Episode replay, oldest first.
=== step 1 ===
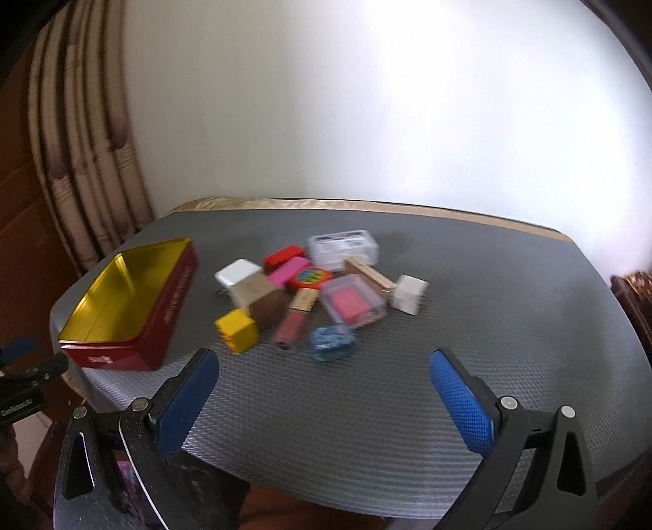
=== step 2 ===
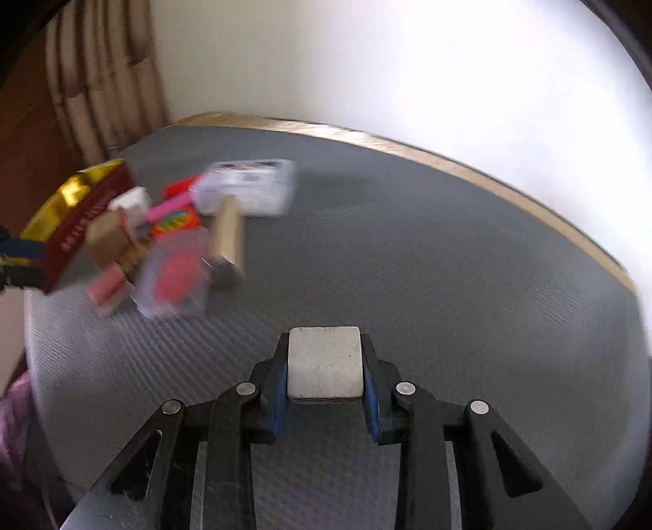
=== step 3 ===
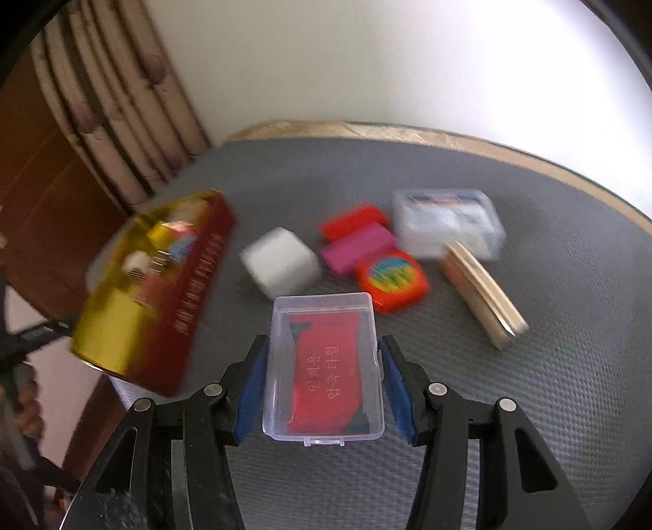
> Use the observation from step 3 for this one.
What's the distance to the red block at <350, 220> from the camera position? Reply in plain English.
Roughly 23.0 cm.
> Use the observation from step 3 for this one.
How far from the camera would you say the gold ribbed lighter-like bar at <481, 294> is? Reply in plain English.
14.4 cm, roughly.
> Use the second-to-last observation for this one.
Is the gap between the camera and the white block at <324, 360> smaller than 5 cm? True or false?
false
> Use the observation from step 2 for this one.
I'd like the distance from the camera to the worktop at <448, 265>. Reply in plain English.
Close to 18.7 cm.
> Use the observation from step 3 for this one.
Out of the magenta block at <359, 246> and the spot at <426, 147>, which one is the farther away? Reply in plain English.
Probably the spot at <426, 147>.
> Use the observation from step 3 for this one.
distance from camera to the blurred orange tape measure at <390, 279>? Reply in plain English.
17.6 cm, roughly.
